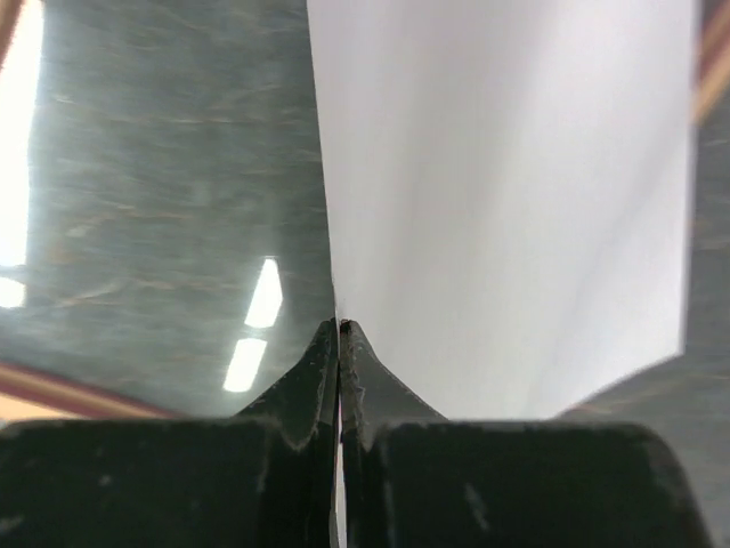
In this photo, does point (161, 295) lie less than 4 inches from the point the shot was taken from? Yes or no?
no
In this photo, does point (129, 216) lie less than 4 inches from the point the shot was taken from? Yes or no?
no
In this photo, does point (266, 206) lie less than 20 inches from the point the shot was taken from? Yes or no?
yes
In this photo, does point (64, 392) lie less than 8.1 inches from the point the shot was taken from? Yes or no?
no
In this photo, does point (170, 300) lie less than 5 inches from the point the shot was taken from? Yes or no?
no
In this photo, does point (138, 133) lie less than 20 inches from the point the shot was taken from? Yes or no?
yes
